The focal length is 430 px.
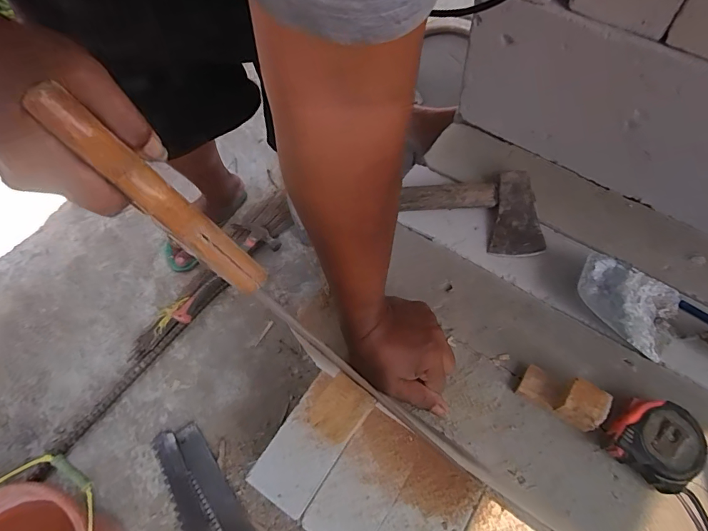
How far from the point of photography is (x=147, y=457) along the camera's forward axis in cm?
87.5

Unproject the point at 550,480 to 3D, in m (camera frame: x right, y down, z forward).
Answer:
(0.204, 0.223, 0.426)

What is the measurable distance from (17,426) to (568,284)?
3.546ft

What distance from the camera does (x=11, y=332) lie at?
3.331 feet

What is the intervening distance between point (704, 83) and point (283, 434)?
68.3 centimetres

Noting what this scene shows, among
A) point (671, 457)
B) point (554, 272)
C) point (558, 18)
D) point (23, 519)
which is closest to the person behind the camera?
point (671, 457)

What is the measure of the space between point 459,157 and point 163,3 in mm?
395

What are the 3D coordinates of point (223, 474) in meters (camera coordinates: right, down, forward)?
(-0.242, 0.395, 0.832)

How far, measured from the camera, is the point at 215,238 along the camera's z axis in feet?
0.960

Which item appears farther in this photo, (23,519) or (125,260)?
(125,260)

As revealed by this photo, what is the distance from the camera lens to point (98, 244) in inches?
44.22

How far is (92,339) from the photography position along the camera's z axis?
99.4 centimetres

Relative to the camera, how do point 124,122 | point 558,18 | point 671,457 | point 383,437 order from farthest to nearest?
point 383,437
point 558,18
point 671,457
point 124,122

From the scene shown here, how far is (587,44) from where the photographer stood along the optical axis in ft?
1.447

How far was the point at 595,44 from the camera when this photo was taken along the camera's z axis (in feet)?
1.429

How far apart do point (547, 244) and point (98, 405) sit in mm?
922

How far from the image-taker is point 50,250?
111.9cm

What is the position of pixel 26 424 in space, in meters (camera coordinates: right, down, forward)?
(-0.661, 0.323, 0.933)

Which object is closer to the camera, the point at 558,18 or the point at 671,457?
the point at 671,457

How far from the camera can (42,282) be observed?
1.082m

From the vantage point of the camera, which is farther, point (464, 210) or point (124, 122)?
point (464, 210)

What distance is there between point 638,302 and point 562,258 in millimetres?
101

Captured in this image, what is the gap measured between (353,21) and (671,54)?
1.290ft
